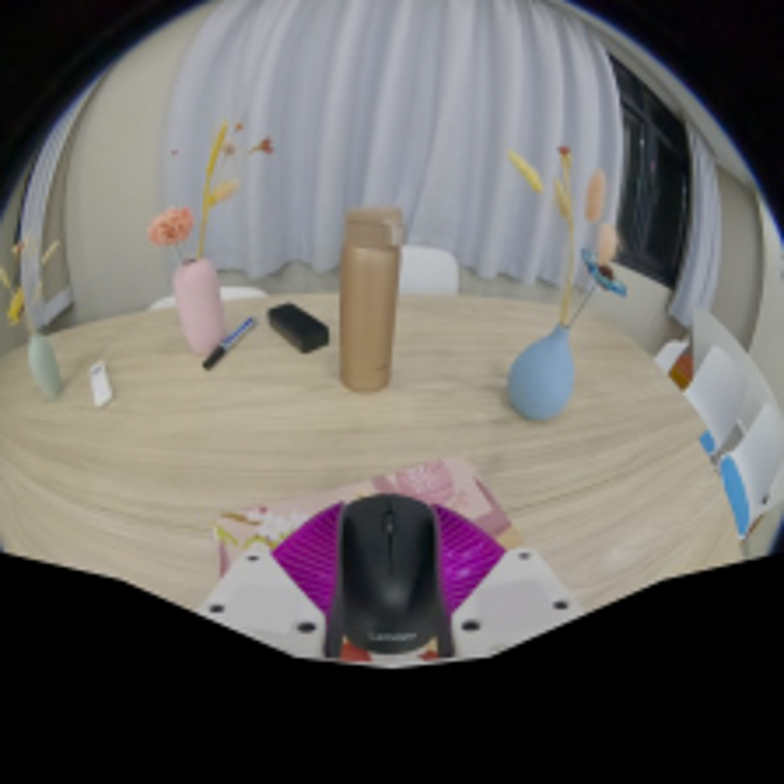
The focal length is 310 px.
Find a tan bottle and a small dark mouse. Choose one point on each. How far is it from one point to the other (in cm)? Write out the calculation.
Tan bottle: at (372, 236), depth ≈ 25.6 cm
Small dark mouse: at (386, 593), depth ≈ 10.2 cm
Offset in the image plane ≈ 22.2 cm
Depth offset = 25.6 − 10.2 = 15.4 cm
Straight-line distance = √(offset in the image plane² + depth offset²) = √(22.2² + 15.4²) = 27.0 cm
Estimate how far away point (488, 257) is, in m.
0.93
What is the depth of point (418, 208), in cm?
84.5
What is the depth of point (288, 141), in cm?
63.2
